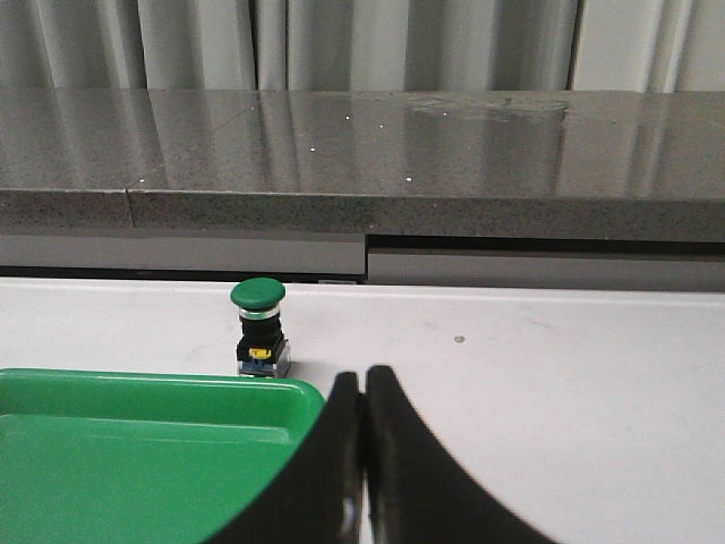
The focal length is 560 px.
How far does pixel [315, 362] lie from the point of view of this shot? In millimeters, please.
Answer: 446 mm
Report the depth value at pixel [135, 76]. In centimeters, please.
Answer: 101.3 cm
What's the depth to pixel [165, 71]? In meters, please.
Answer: 0.993 m
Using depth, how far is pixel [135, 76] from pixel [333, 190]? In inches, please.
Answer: 26.5 in
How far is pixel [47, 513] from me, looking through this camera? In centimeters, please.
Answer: 31.5 cm
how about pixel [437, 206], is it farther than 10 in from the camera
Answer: Yes
